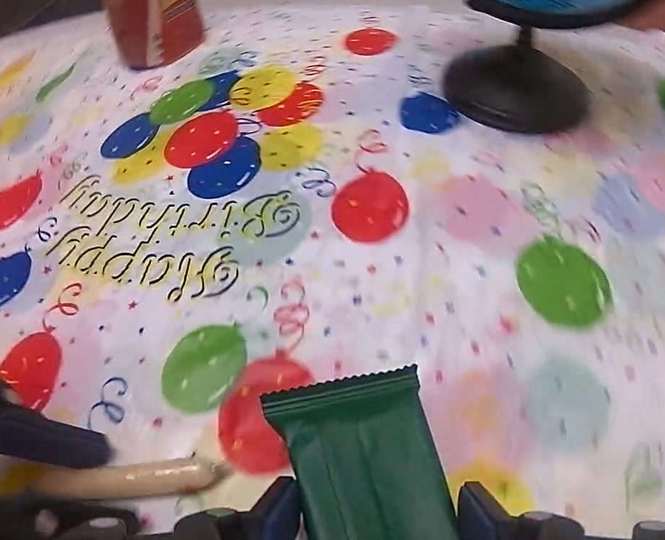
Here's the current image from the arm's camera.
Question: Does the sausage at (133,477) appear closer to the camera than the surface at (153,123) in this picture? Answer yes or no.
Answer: Yes.

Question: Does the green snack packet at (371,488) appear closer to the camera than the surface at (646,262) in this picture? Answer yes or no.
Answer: Yes.

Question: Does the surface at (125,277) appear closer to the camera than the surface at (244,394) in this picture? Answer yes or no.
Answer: No.

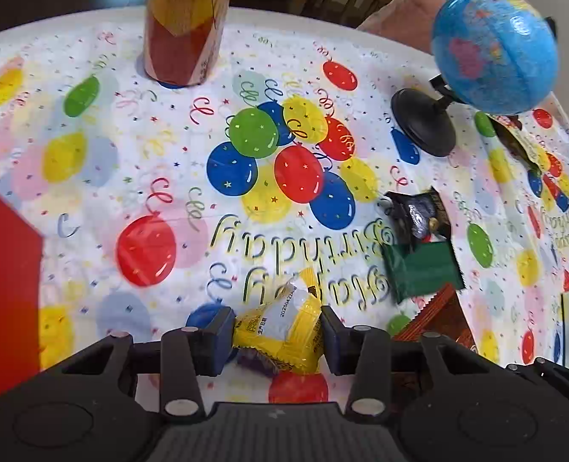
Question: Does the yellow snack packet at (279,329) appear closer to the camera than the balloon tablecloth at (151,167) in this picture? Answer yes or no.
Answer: Yes.

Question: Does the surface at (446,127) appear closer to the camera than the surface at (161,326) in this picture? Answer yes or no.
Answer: No.

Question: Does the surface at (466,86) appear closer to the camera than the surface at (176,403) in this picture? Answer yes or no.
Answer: No.

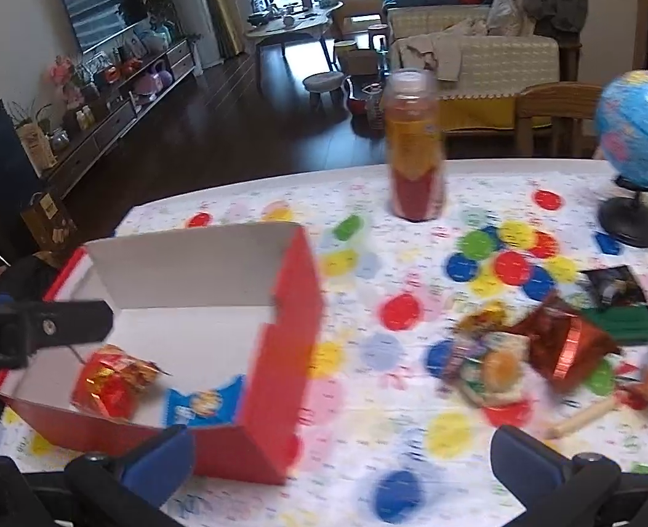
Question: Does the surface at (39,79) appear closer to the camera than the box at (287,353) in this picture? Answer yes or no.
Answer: No.

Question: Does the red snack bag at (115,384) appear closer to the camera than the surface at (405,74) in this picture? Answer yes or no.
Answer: Yes.

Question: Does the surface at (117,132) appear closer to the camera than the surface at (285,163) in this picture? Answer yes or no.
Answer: No.

